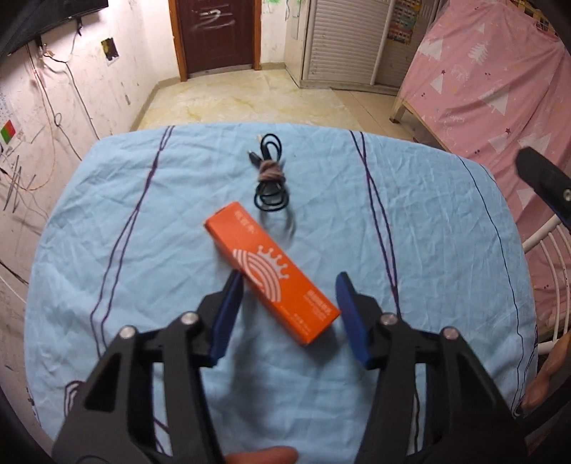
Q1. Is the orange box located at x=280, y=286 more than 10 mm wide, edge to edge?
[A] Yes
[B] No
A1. [A] Yes

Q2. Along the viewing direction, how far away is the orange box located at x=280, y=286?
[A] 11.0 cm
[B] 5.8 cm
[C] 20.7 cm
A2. [A] 11.0 cm

